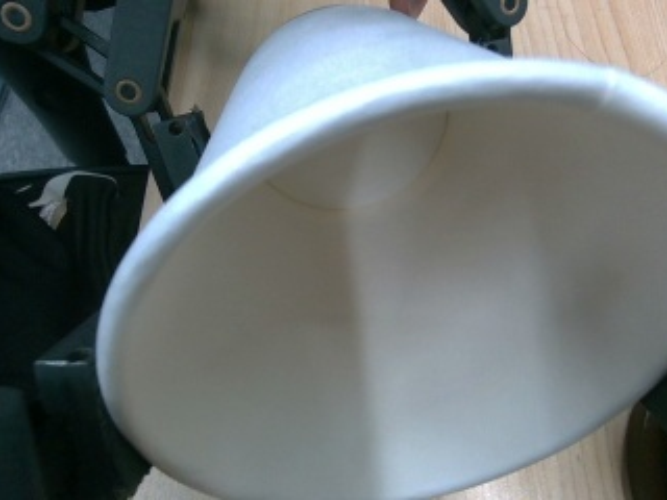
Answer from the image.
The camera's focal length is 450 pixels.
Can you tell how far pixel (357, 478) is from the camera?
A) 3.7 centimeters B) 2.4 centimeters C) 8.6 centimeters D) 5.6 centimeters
C) 8.6 centimeters
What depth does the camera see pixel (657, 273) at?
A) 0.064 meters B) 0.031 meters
A) 0.064 meters
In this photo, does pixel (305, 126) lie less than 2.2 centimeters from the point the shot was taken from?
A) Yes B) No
B) No
